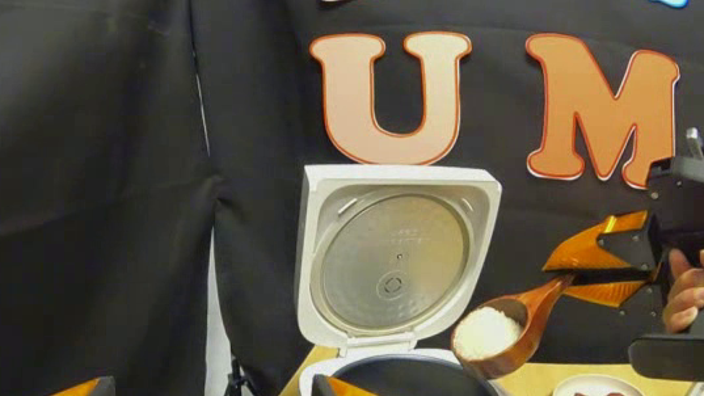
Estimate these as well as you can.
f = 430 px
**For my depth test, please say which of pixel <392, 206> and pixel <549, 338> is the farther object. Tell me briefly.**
Looks like pixel <549, 338>.

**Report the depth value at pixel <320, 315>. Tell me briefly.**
48.4 centimeters.

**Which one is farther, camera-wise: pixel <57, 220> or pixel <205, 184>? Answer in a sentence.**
I think pixel <205, 184>.

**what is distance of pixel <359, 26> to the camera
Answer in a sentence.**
I'd estimate 82.9 centimeters.

